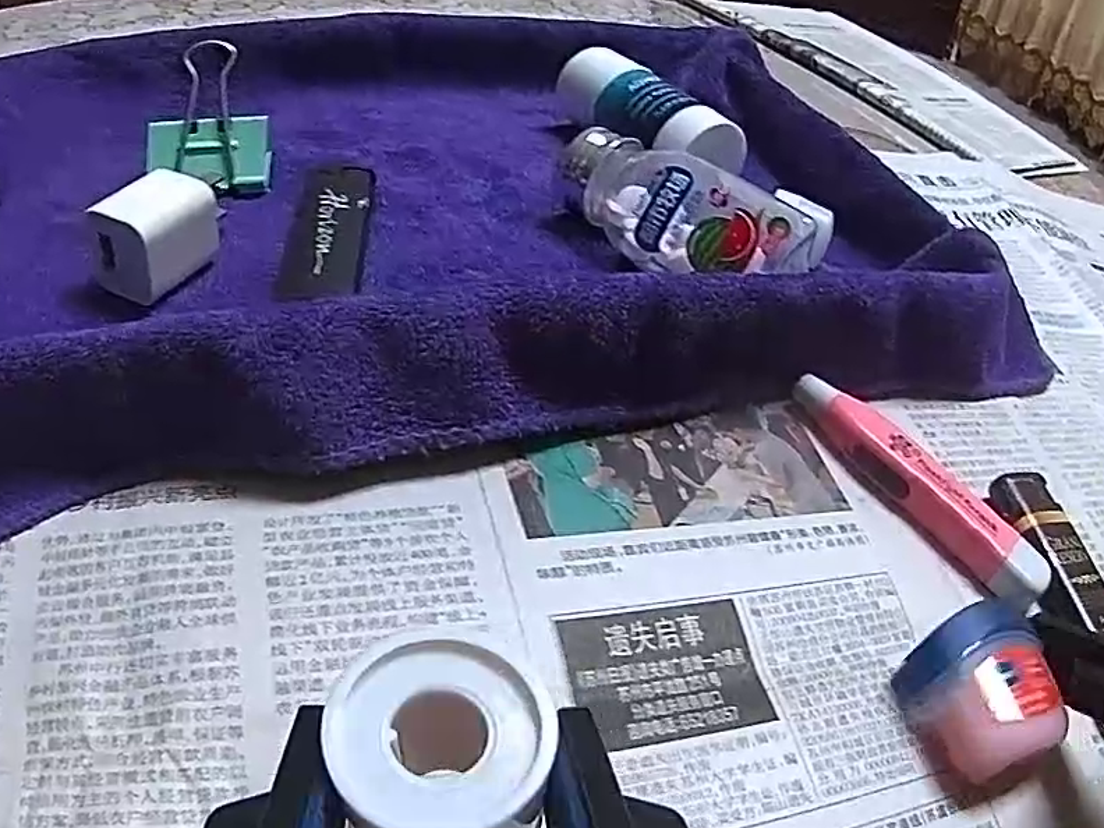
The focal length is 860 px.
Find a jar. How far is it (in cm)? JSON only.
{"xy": [983, 687], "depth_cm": 14.8}
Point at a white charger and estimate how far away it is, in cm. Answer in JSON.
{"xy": [152, 237], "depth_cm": 20.7}
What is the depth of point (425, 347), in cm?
17.9
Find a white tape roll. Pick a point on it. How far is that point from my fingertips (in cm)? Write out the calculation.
Where the fingertips would meet: pixel (440, 741), depth ~ 13.1 cm
White tape roll: pixel (441, 807), depth ~ 9.4 cm
Forward = object depth - fingertip depth = 9.4 - 13.1 = -3.7 cm
Right of the fingertips ~ 0.0 cm
Down from the fingertips ~ -0.2 cm
Total distance = sqrt(forward**2 + right**2 + down**2) = sqrt((-3.7)**2 + 0.0**2 + (-0.2)**2) = 3.7 cm
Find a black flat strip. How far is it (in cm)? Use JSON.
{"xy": [329, 230], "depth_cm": 23.3}
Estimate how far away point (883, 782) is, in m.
0.153
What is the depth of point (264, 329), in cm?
16.8
